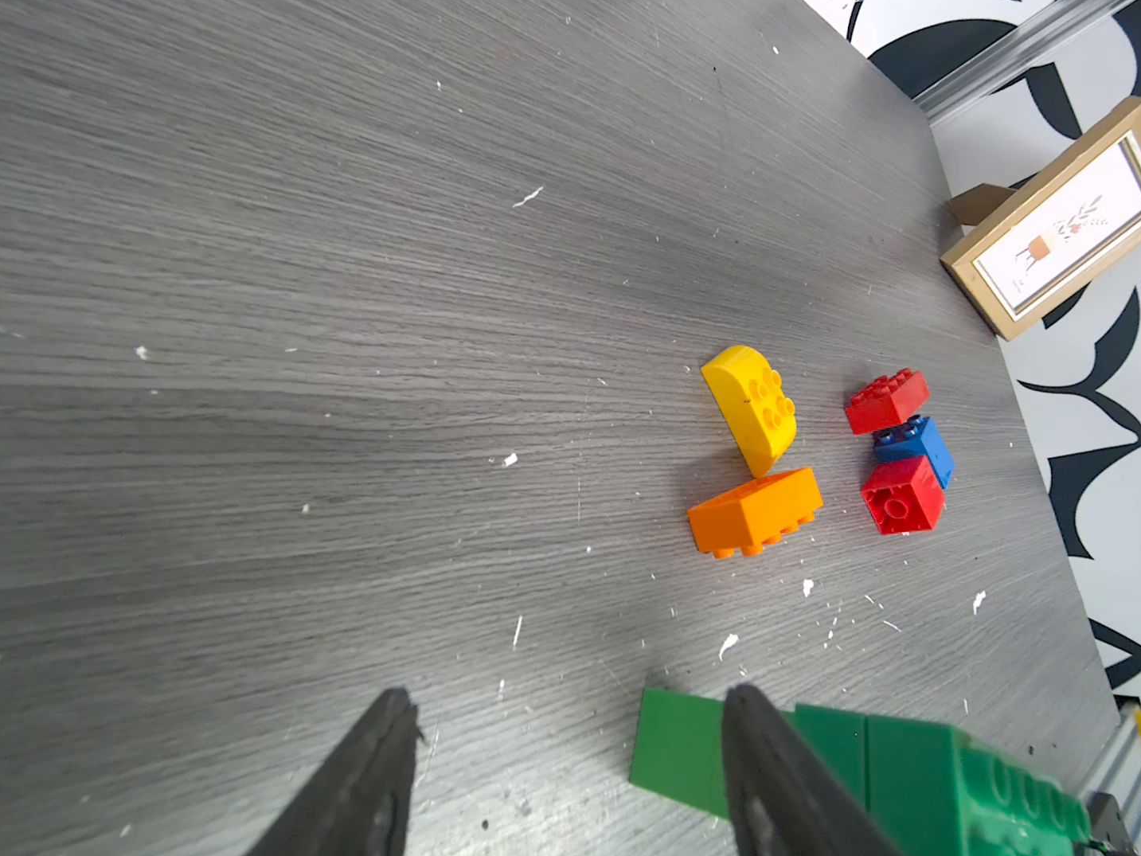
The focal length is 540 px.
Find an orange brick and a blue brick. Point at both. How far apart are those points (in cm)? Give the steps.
Orange brick: pixel (756, 513), depth ≈ 22.9 cm
Blue brick: pixel (909, 441), depth ≈ 36.2 cm
Difference across the image ≈ 15.4 cm
Depth difference = 36.2 − 22.9 = 13.3 cm
Straight-line distance = √(difference across the image² + depth difference²) = √(15.4² + 13.3²) = 20.3 cm
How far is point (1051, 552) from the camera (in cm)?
55.3
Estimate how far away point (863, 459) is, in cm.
36.8
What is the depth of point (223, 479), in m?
0.148
